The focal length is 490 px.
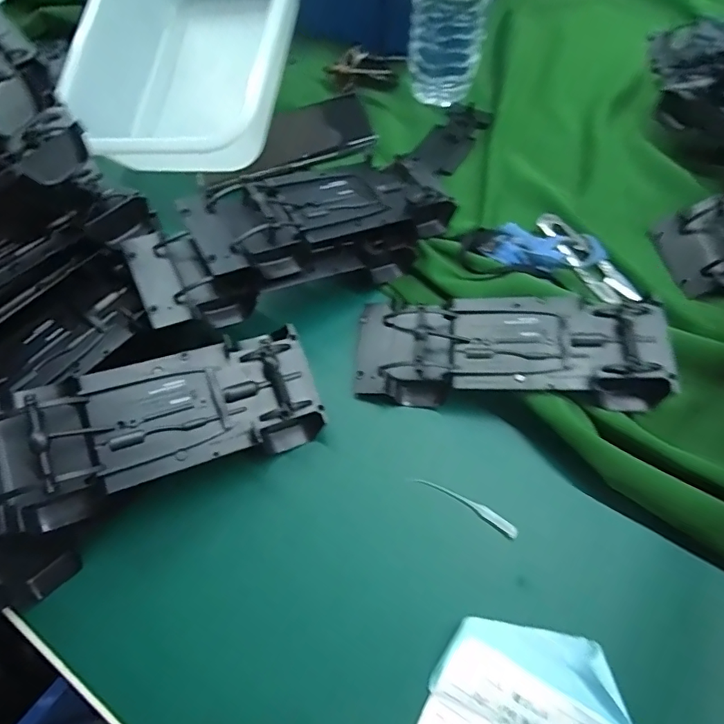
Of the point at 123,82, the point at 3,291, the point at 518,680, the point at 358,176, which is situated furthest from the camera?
the point at 123,82

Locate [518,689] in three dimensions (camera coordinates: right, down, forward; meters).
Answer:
(0.078, 0.163, 0.243)

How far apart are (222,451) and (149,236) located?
0.497 feet

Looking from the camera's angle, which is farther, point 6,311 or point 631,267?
point 631,267

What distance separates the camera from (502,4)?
0.554m

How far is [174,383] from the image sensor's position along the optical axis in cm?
28.7

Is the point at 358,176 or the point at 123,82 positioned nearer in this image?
the point at 358,176

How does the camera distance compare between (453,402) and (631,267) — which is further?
(631,267)

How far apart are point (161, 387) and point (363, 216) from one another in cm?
17.5

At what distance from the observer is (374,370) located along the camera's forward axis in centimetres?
32.9

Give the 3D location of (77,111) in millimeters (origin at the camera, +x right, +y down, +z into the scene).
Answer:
(-236, -208, 405)

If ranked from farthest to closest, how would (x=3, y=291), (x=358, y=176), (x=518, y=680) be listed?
(x=358, y=176)
(x=3, y=291)
(x=518, y=680)

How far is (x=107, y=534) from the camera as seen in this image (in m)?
0.280

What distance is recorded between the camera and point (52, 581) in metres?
0.276

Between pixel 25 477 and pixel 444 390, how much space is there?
0.792ft

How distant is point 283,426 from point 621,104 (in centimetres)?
44.7

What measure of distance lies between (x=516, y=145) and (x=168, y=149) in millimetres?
294

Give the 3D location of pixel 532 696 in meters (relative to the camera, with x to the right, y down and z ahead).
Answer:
(0.085, 0.166, 0.241)

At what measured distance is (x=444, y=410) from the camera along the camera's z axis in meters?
0.326

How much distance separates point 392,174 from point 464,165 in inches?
3.96

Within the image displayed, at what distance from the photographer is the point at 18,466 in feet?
0.806

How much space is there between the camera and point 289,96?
0.514m

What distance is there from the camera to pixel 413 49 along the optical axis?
461 mm
